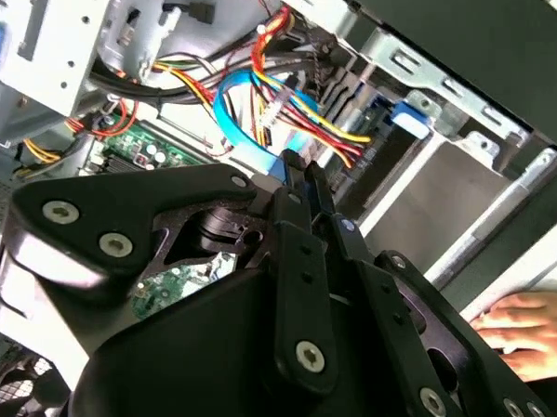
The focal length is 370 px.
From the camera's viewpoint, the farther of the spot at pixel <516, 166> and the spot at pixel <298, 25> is the spot at pixel <298, 25>.
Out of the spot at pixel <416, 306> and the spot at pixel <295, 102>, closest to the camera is the spot at pixel <416, 306>.
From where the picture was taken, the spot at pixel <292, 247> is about 9.3 centimetres away.
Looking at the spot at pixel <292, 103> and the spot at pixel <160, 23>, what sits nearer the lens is the spot at pixel <292, 103>.
